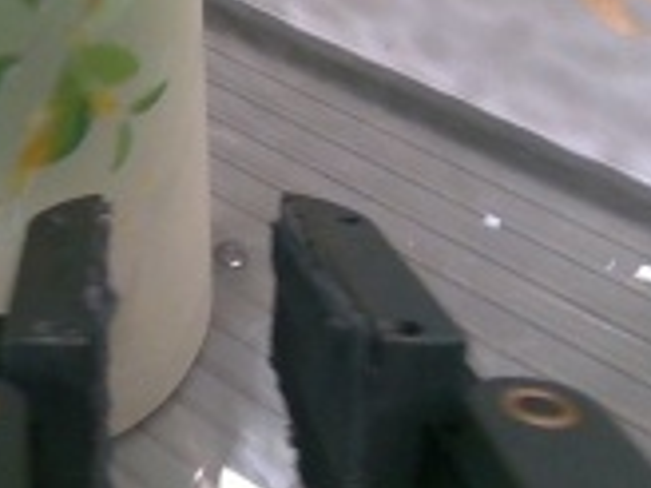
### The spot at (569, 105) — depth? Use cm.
22.7

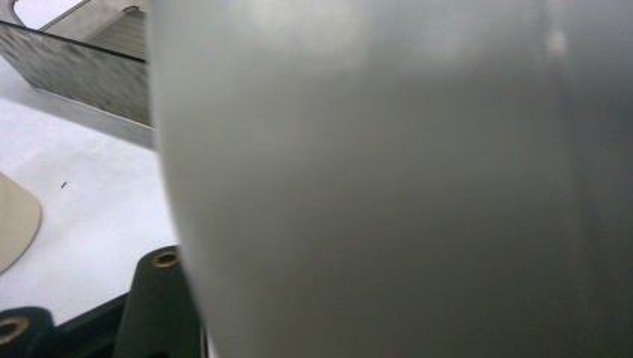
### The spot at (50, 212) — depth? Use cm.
23.4

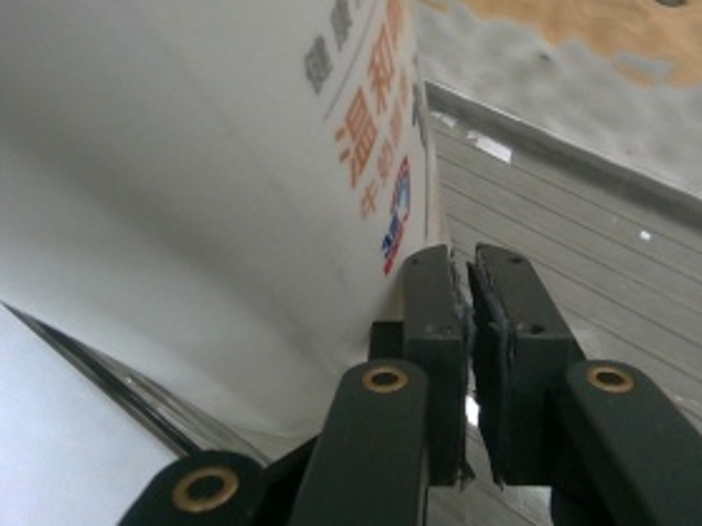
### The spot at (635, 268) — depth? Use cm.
17.0

